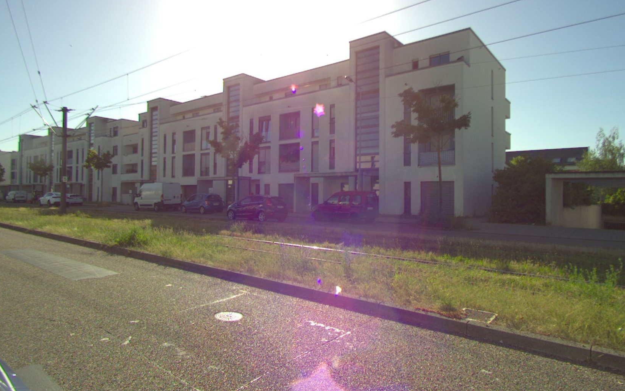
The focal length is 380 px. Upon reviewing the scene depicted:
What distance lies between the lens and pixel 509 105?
115 ft

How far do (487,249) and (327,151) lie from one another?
2116 centimetres

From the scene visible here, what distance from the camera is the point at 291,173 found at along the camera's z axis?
33129mm

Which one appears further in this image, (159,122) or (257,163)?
(159,122)

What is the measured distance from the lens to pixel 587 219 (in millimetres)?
27400

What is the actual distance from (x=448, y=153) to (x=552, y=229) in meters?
8.91

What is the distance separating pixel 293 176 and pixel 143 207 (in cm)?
1379

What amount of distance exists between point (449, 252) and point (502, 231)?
8076 millimetres

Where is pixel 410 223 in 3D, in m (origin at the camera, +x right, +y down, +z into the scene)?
(5.29, 1.45, 20.67)

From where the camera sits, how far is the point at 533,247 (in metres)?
11.0

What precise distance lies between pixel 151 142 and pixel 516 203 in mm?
42712

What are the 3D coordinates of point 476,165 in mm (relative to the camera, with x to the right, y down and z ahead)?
(11283, -1985, 26393)

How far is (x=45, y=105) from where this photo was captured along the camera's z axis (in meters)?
24.0

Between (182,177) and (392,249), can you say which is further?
(182,177)

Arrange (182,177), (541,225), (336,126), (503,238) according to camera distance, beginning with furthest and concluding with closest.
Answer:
(182,177), (336,126), (541,225), (503,238)

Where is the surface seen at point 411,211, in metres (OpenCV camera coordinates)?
(6.84, 1.03, 26.33)

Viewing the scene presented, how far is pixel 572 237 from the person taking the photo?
582 inches

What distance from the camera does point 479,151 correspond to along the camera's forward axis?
1066 inches

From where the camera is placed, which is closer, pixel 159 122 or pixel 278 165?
pixel 278 165

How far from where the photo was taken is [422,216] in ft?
74.6

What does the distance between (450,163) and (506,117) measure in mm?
13984

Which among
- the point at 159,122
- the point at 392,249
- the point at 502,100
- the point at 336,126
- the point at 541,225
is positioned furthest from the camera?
the point at 159,122

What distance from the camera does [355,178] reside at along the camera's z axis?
29.4 metres
